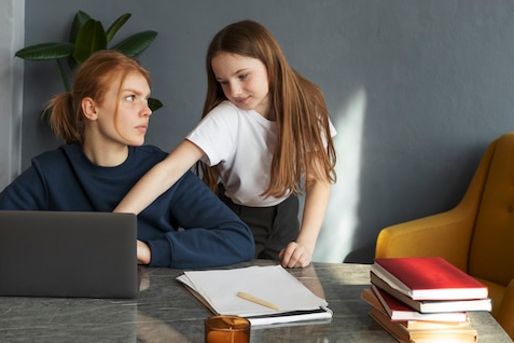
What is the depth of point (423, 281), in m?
1.440
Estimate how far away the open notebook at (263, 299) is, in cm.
157.5
